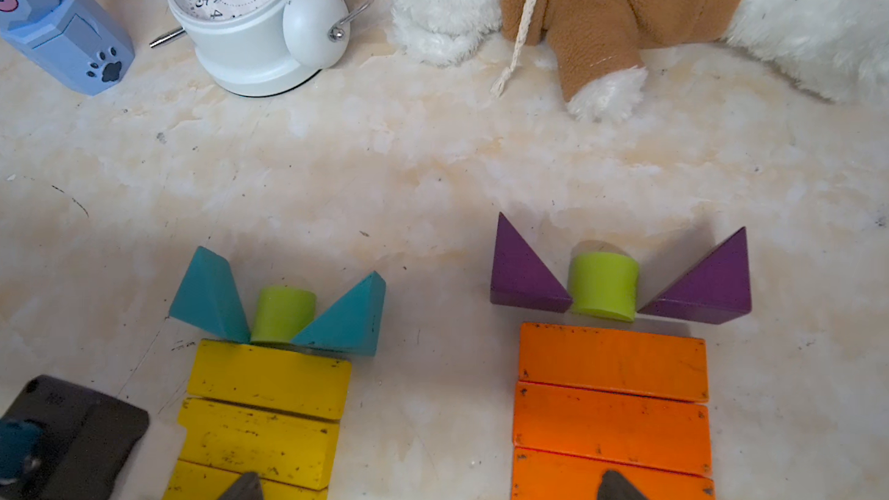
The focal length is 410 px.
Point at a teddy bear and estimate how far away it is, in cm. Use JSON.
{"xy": [849, 4], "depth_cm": 20.0}
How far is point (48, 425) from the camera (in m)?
0.14
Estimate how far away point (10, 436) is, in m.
0.13
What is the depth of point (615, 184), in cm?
24.9
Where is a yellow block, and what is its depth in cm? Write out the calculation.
Pixel: (239, 373)
Edge pixels: (193, 365), (346, 391)
Size in pixels = sqrt((346 - 193)^2 + (391 - 365)^2) = 155 px
Actual size: about 9.2 cm
Depth = focal length * actual size / size in pixels = 410 * 9.2 / 155 = 24.3 cm
